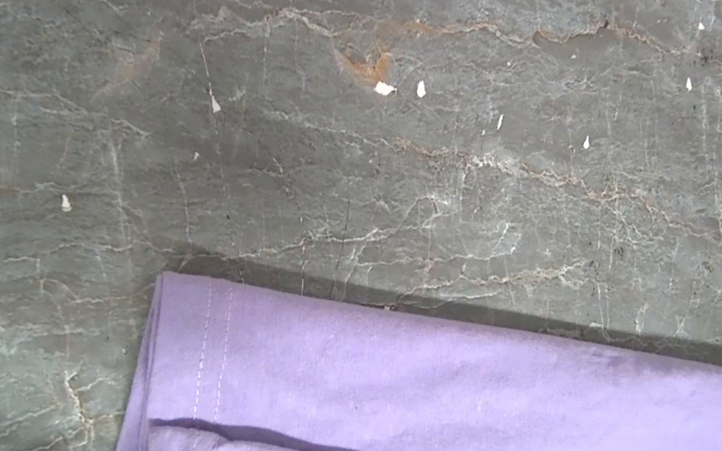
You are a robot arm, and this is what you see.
* **the spot at <720, 74>/the spot at <298, 397> farther from lens:** The spot at <720, 74>
* **camera-to-spot at <77, 315> distance:** 0.15 m
* **nearer to lens (the spot at <478, 284> / the spot at <85, 314>):** The spot at <85, 314>
* **larger camera distance the spot at <166, 304> or the spot at <416, 343>:** The spot at <416, 343>
* **real distance the spot at <478, 284> to the spot at <298, 397>:** 0.08 m
